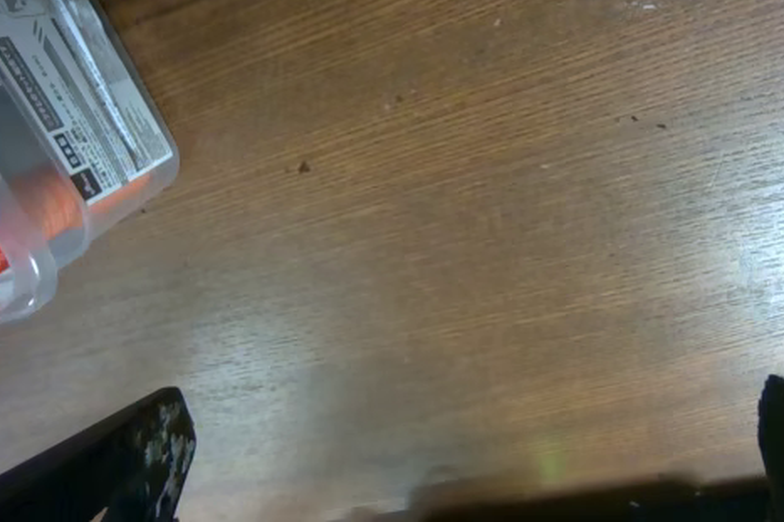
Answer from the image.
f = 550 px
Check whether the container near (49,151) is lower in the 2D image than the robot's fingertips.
no
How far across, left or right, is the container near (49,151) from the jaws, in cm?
left 13.4
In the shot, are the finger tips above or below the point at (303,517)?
above
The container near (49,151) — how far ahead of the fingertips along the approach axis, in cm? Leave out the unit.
9.9
